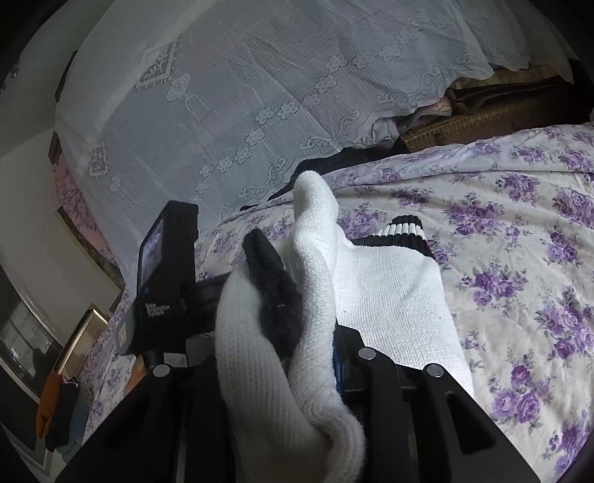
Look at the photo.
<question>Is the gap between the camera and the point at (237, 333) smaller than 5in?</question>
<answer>yes</answer>
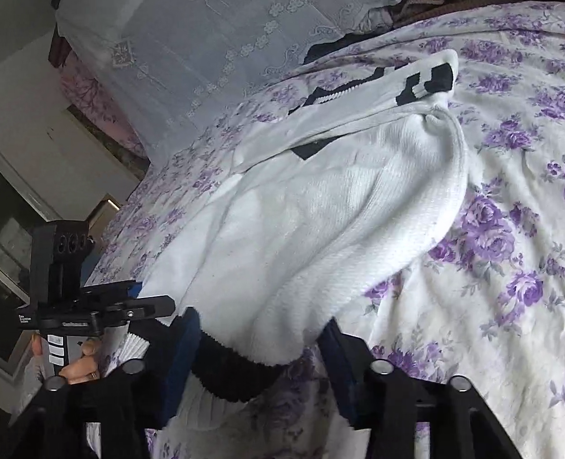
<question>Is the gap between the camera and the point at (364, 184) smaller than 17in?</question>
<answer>yes</answer>
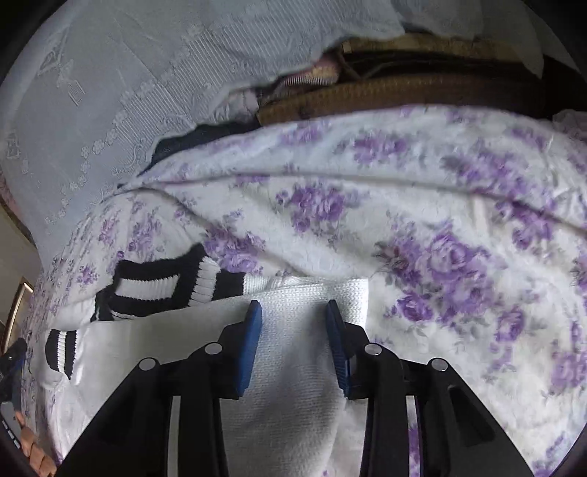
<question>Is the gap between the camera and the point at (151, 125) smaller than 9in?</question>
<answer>no</answer>
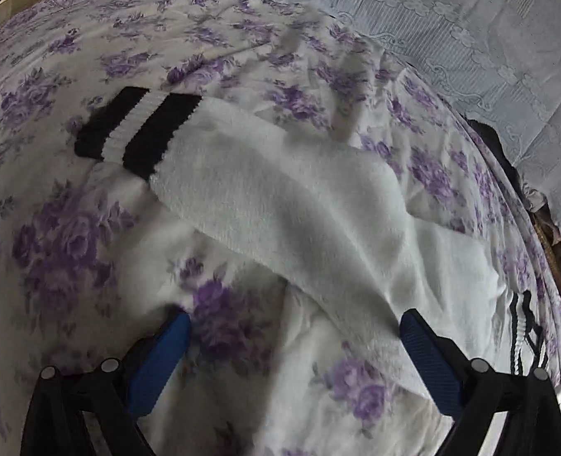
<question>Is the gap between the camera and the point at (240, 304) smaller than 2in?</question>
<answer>no</answer>
